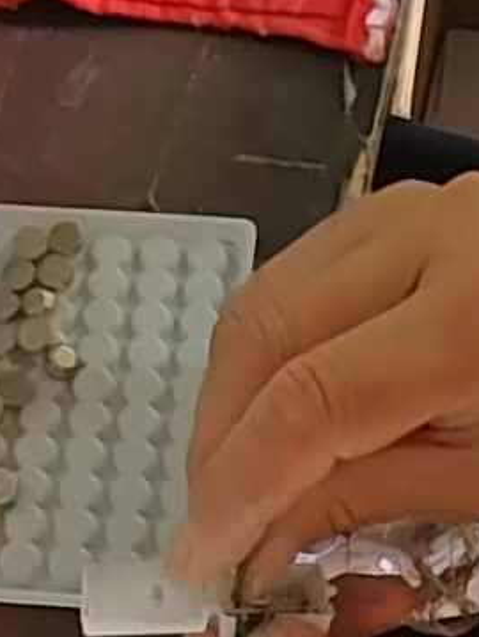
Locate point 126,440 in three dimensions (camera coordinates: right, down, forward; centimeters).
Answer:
(-3.5, 3.9, 31.6)

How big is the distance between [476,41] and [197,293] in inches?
35.31

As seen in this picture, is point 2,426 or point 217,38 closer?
point 2,426

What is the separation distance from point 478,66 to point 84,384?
90.9 centimetres

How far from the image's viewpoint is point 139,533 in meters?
0.30

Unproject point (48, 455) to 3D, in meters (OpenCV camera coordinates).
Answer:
(-0.060, 0.043, 0.316)

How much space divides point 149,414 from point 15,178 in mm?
98

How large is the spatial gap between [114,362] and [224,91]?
104 millimetres

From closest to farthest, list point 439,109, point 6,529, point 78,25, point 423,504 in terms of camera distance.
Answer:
point 423,504
point 6,529
point 78,25
point 439,109

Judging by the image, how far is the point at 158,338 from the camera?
32.9 cm

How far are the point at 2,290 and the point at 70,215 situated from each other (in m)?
0.03

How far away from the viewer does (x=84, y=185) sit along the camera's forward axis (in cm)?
35.2

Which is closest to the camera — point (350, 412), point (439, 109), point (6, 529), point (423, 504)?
point (350, 412)

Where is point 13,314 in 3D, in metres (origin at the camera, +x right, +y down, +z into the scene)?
(-0.072, 0.000, 0.329)

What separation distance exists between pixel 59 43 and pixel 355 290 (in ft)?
0.72

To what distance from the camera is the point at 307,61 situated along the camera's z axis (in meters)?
0.36

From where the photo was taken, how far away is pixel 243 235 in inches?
13.36

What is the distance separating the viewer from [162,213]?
342 mm

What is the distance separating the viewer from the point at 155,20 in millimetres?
375

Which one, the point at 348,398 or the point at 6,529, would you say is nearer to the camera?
the point at 348,398

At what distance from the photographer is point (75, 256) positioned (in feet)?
1.11

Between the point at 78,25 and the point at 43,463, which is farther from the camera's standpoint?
the point at 78,25

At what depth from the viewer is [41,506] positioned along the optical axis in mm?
310
